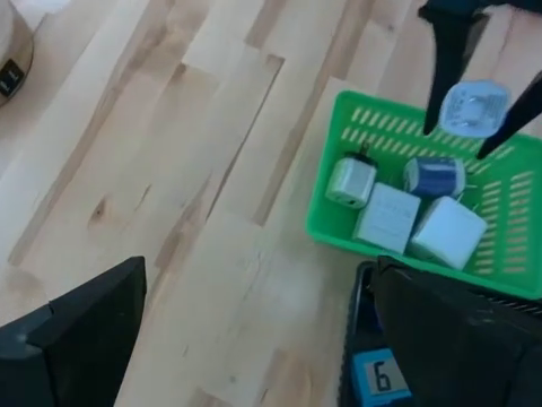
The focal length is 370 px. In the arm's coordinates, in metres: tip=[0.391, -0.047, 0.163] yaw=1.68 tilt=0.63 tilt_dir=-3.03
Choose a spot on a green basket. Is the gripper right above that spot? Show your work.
Green basket: pixel (506, 196)
Going straight down, the gripper lands at: (240, 296)
Offset right in the picture: about 0.197 m
Offset up in the picture: about 0.070 m
Picture right, in the arm's axes = (cos(yaw), sin(yaw)) = (cos(1.68), sin(1.68)) = (-0.109, 0.994)
Picture up, in the arm's axes = (-sin(yaw), cos(yaw)) = (-0.994, -0.109)
Move = offset right * picture right + offset up * picture up = 0.197 * (-0.109, 0.994) + 0.070 * (-0.994, -0.109) = (-0.091, 0.188) m
Target = tip + move = (0.391, -0.047) + (-0.091, 0.188) = (0.300, 0.141) m
Distance to move = sqrt((-0.091)^2 + 0.188^2) = 0.209 m
Lined up (within 0.02 m)? 0.209 >= 0.02, so no
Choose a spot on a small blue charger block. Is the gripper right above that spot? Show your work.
Small blue charger block: pixel (379, 384)
Going straight down, the gripper lands at: (240, 296)
Offset right in the picture: about 0.094 m
Offset up in the picture: about -0.060 m
Picture right, in the arm's axes = (cos(yaw), sin(yaw)) = (cos(1.68), sin(1.68)) = (-0.109, 0.994)
Picture up, in the arm's axes = (-sin(yaw), cos(yaw)) = (-0.994, -0.109)
Move = offset right * picture right + offset up * picture up = 0.094 * (-0.109, 0.994) + (-0.060) * (-0.994, -0.109) = (0.049, 0.100) m
Target = tip + move = (0.391, -0.047) + (0.049, 0.100) = (0.440, 0.053) m
Distance to move = sqrt(0.049^2 + 0.100^2) = 0.111 m
Lined up (within 0.02 m)? 0.111 >= 0.02, so no
